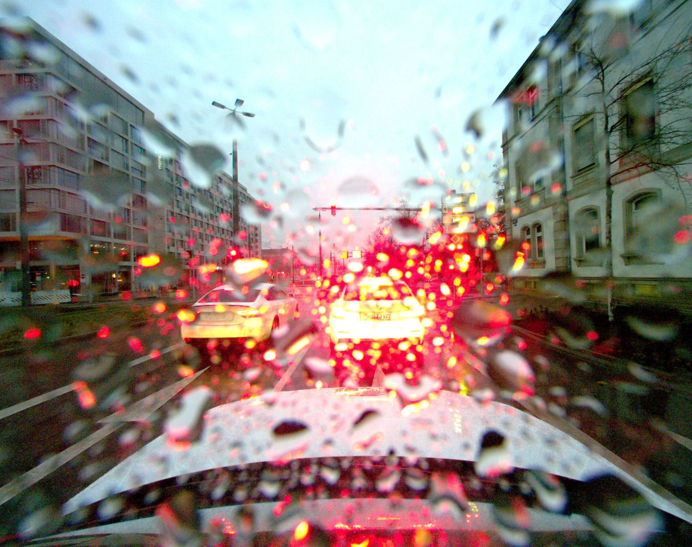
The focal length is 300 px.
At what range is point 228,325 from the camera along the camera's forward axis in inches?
232

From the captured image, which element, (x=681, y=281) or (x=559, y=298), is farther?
(x=559, y=298)

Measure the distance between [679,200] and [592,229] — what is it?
11.0ft

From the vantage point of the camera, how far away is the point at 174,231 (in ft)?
209

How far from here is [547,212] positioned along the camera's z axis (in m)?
14.8

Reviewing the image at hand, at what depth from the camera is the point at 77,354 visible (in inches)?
249

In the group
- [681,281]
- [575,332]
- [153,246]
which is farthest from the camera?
[153,246]

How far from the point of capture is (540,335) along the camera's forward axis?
6.82 metres

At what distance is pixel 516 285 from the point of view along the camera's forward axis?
1799 centimetres

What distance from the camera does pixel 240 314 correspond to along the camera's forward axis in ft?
19.6

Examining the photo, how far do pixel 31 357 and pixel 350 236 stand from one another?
2544 inches

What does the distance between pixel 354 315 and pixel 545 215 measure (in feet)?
46.9

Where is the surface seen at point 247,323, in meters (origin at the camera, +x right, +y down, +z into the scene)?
(-1.92, 0.97, 5.95)

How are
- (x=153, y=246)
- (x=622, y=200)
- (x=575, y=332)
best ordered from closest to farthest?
(x=575, y=332) → (x=622, y=200) → (x=153, y=246)

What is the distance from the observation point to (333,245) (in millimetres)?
70004

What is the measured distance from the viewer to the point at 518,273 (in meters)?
17.8

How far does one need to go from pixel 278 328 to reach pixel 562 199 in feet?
45.9

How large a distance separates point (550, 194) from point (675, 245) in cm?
638

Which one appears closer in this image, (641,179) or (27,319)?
(641,179)

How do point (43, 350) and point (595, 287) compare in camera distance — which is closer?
point (43, 350)

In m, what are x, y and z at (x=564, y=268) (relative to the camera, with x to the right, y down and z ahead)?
(10.04, -0.23, 13.55)

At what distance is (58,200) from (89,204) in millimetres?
4650

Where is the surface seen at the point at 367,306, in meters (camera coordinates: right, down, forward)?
(0.38, 0.57, 5.29)
